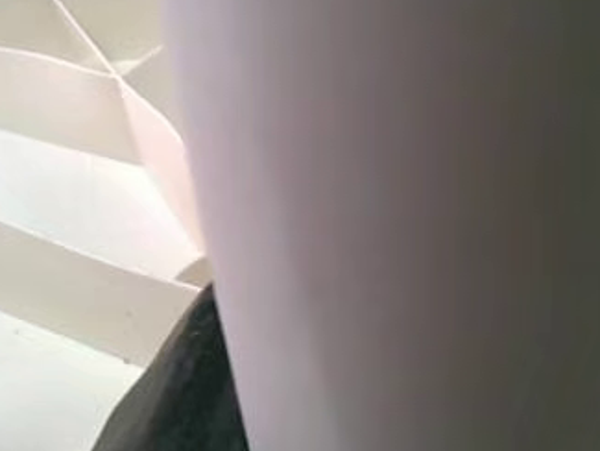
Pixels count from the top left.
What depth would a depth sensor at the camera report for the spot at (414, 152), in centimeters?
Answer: The camera is 5.3 centimeters from the spot at (414, 152).
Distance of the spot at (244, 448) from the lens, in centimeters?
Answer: That's 6.3 centimeters.
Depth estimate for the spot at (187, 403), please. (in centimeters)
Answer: 6.5 centimeters, roughly.
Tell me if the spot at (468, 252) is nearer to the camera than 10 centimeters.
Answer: yes
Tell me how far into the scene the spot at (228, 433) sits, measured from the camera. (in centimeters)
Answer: Approximately 6.3 centimeters.
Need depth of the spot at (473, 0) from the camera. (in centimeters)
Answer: About 4.7 centimeters.
